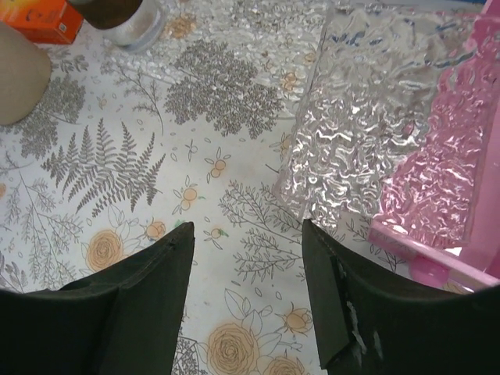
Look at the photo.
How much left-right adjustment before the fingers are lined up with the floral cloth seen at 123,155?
Probably 12.3 centimeters to the left.
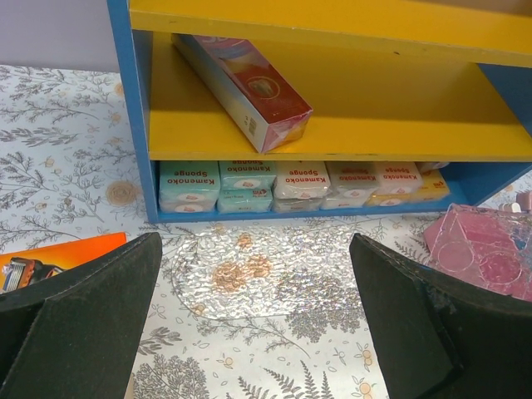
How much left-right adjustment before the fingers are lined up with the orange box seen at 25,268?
Probably 24.8 centimeters to the left.
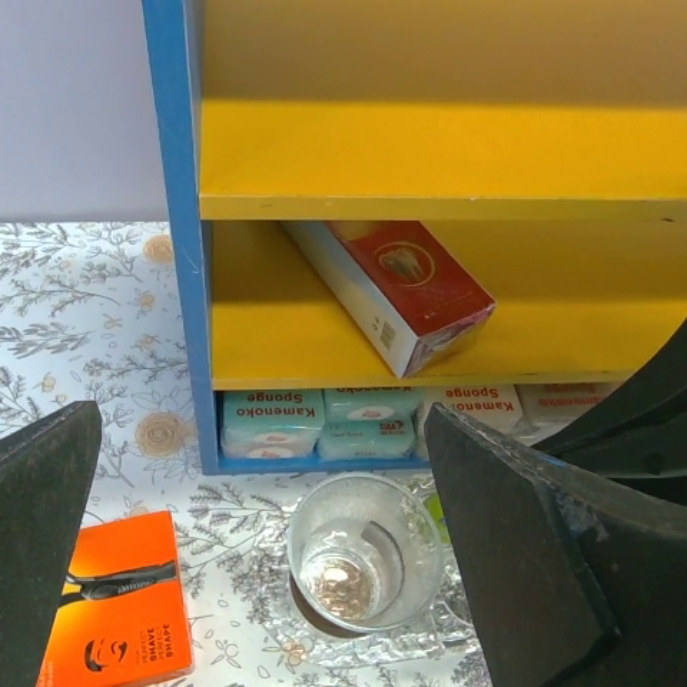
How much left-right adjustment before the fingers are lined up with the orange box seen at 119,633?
Probably 9.2 centimeters to the left.
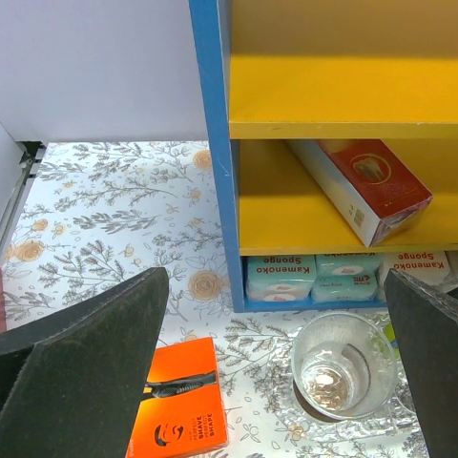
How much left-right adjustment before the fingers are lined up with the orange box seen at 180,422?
Probably 9.0 centimeters to the left.
